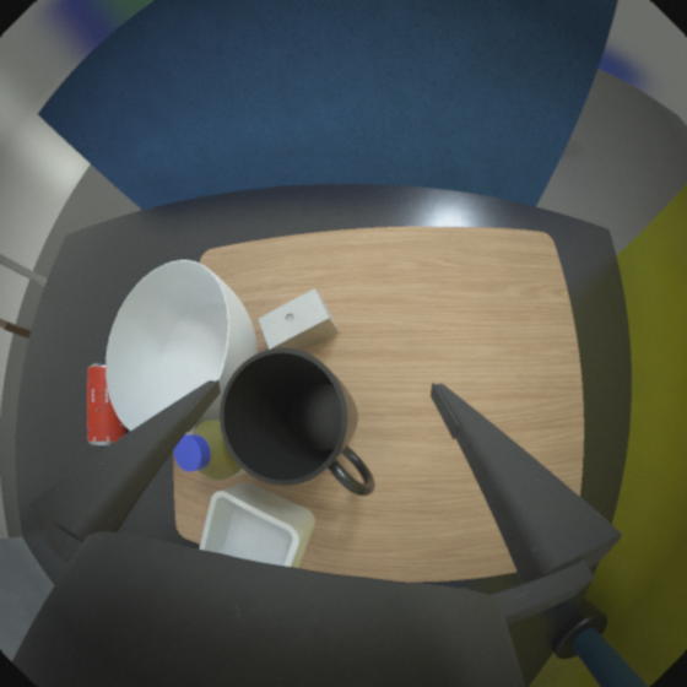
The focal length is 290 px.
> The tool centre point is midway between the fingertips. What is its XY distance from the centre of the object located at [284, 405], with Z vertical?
about 0.050 metres
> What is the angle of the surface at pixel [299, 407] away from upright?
about 89 degrees
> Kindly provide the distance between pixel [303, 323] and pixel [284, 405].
about 0.089 metres
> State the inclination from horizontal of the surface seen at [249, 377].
about 88 degrees
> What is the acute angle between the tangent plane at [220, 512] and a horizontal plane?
about 90 degrees
